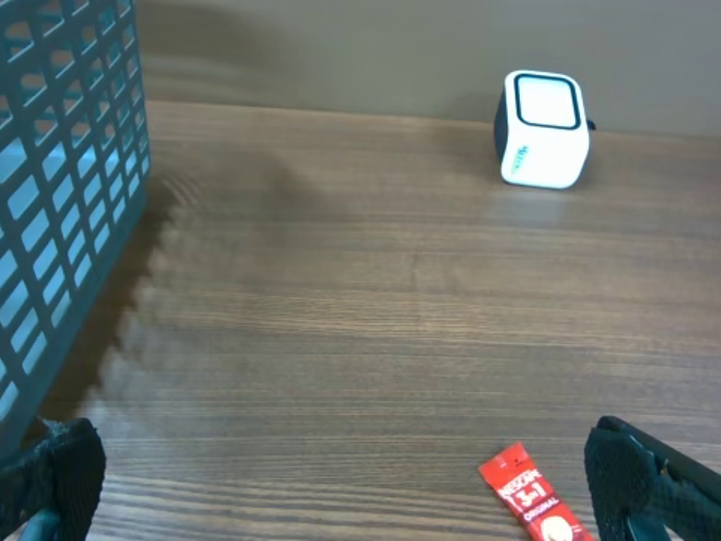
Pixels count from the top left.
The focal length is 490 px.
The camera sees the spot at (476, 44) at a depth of 608 mm.
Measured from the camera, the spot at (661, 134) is 690 mm away.
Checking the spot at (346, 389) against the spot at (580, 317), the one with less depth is the spot at (346, 389).
